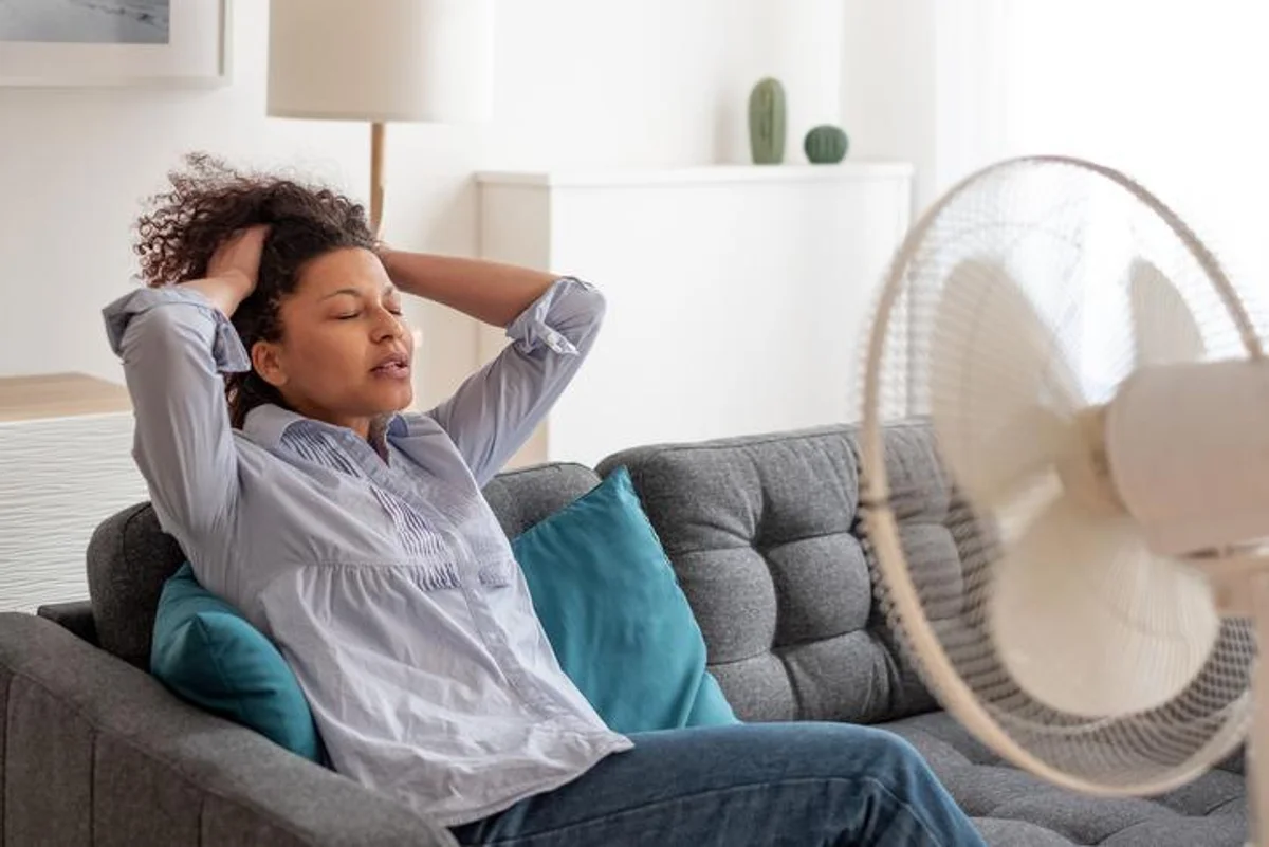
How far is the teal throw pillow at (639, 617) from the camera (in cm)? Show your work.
Edges: (612, 470), (727, 724)
Physical span ≈ 31.7 cm
Span in the image = √((727 − 612)² + (724 − 470)²) = 279 px
Focal length ≈ 3130 px
Depth = focal length × physical span / span in the image = 3130 × 31.7 / 279 = 355.6 cm
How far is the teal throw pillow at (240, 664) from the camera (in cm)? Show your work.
Edges: (157, 608), (330, 766)
Physical span ≈ 22.1 cm
Span in the image = √((330 − 157)² + (766 − 608)²) = 234 px
Depth = focal length × physical span / span in the image = 3130 × 22.1 / 234 = 295.6 cm
